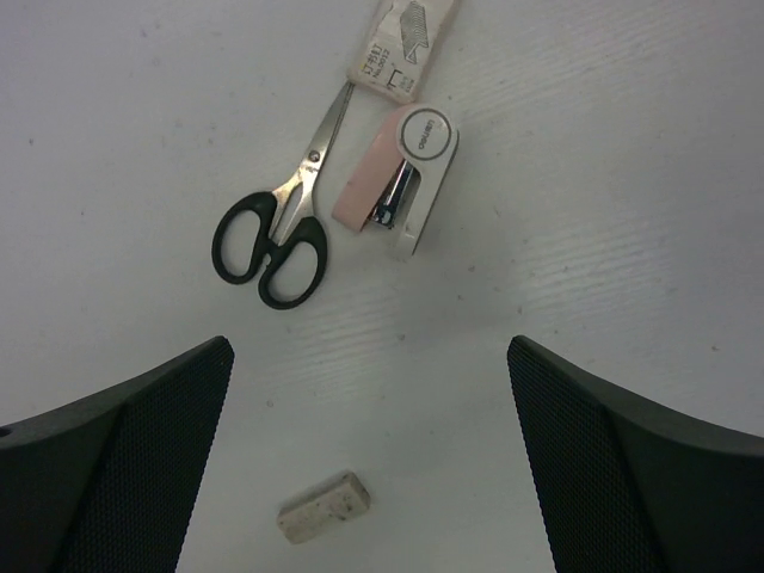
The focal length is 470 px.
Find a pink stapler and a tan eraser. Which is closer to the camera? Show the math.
Pink stapler: at (414, 143), depth ≈ 19.5 cm
Tan eraser: at (338, 500), depth ≈ 26.1 cm
Compare the depths: 19.5 < 26.1
Answer: pink stapler
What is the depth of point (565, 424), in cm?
11.0
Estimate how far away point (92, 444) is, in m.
0.081
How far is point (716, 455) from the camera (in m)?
0.064
